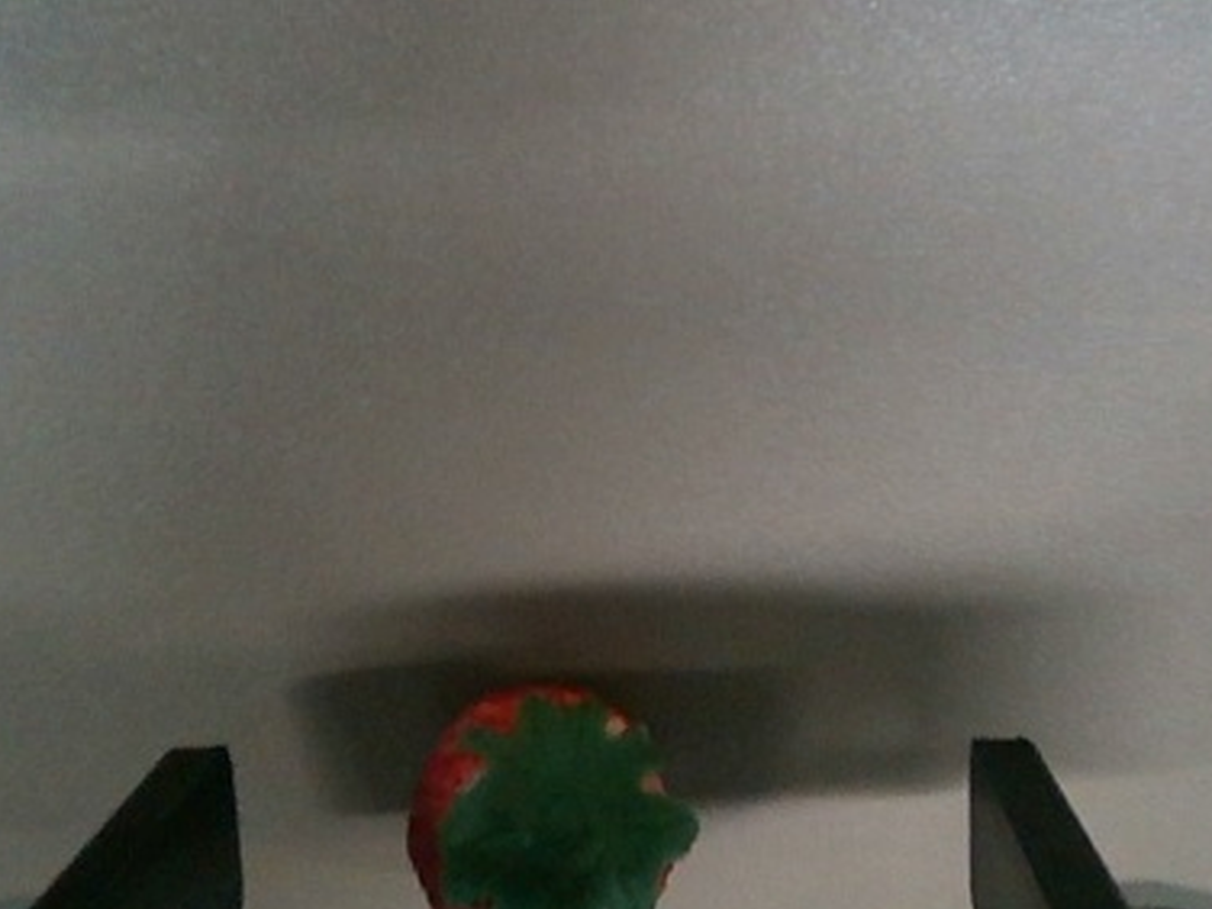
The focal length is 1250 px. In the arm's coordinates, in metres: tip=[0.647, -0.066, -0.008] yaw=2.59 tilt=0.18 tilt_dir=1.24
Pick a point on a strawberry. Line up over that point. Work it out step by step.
Strawberry: pixel (549, 823)
Where the gripper would land: (606, 765)
Error right in the image ≈ -0.007 m
Error up in the image ≈ 0.009 m, after correcting for the viewing angle (in raw pixels, the point is below the landing spot)
Image right, in the arm's axes = (cos(yaw), sin(yaw)) = (cos(2.59), sin(2.59)) = (-0.852, 0.524)
Image up, in the arm's axes = (-sin(yaw), cos(yaw)) = (-0.524, -0.852)
Move = error right × image right + error up × image up = -0.007 × (-0.852, 0.524) + 0.009 × (-0.524, -0.852) = (0.001, -0.011) m
Goal = tip + move = (0.647, -0.066) + (0.001, -0.011) = (0.648, -0.077) m
Length of the move = √(0.001² + (-0.011)²) = 0.011 m
Lined up already (within 0.02 m)? 0.011 < 0.02, so yes
